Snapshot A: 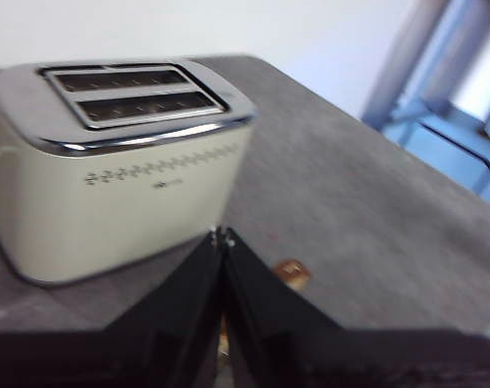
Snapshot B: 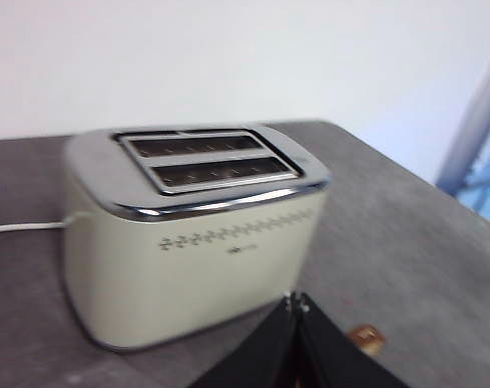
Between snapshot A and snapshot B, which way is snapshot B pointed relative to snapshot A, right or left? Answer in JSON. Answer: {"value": "left"}
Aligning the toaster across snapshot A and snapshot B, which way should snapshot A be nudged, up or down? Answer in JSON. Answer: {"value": "down"}
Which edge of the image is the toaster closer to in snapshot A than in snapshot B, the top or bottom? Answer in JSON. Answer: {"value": "top"}
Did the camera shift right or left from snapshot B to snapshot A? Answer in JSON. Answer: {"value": "right"}
